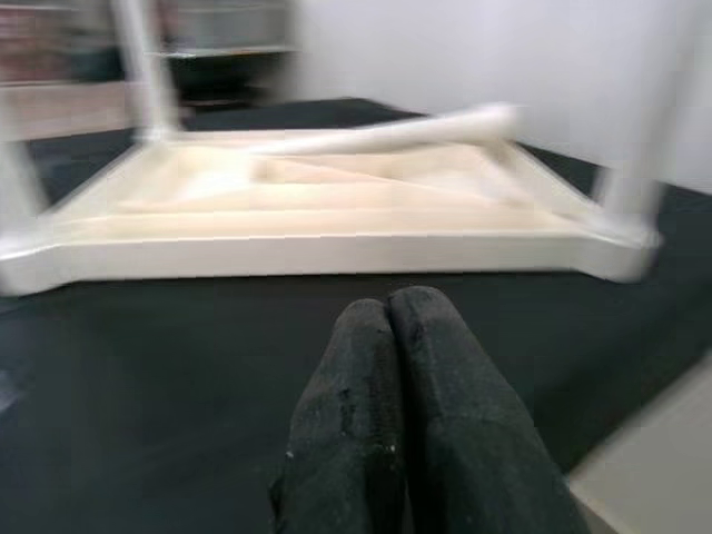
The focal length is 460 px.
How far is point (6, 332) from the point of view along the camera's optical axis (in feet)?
0.932

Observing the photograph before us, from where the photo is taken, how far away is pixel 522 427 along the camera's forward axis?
0.197 feet

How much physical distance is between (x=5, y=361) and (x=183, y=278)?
113 mm

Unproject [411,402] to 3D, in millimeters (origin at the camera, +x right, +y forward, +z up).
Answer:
(7, 69, -20)

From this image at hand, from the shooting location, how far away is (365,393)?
0.211 feet

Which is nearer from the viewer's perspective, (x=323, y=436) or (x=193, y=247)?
(x=323, y=436)

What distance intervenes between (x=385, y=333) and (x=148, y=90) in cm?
53.8

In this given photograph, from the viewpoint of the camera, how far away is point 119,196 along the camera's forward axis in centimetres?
41.1

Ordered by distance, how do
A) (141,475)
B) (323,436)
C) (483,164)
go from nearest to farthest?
(323,436)
(141,475)
(483,164)

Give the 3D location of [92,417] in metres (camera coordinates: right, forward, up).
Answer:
(-0.140, 0.236, -0.078)

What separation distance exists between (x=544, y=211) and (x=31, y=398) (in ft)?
1.187

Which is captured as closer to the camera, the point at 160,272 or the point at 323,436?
the point at 323,436

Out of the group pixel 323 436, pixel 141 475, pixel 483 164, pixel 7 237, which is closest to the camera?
pixel 323 436

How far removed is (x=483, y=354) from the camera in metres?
0.072

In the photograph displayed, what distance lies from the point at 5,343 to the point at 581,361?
0.348m

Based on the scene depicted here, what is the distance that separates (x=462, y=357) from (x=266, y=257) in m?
0.263

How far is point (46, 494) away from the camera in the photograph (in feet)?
0.669

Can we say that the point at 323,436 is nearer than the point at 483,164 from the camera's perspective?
Yes

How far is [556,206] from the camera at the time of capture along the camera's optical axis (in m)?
0.382

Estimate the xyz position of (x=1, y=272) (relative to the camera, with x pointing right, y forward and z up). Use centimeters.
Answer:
(-23.4, 29.4, -0.3)

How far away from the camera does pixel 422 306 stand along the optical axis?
85mm

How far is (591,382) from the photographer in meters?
0.263

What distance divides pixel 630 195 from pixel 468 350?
0.310 m
